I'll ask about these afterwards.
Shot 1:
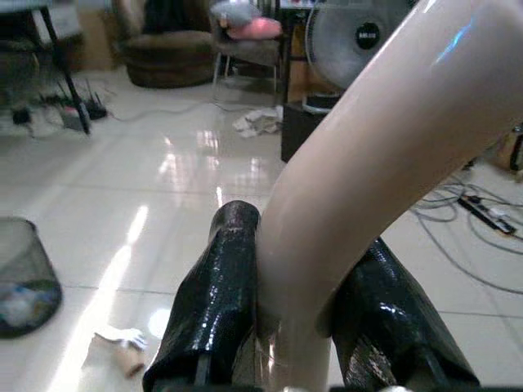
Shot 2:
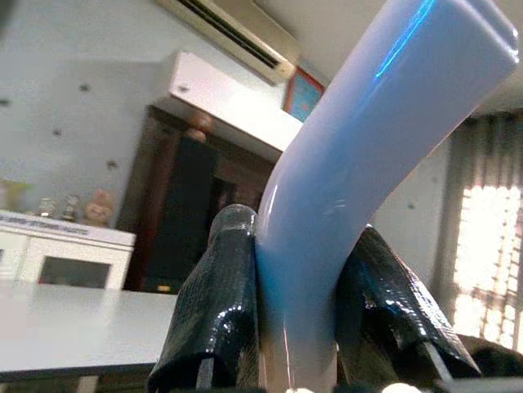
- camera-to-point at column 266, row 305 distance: 73 millimetres
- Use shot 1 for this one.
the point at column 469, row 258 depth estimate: 1086 millimetres
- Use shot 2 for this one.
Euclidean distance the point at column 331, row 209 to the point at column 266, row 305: 27 millimetres
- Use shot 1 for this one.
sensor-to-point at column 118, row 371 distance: 785 millimetres
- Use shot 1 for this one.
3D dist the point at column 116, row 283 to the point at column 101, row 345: 192 millimetres
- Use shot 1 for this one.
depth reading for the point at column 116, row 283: 985 millimetres
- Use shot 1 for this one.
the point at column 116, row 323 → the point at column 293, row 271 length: 969 millimetres
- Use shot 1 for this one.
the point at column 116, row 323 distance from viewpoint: 885 millimetres
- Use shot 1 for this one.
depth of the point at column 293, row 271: 64 millimetres
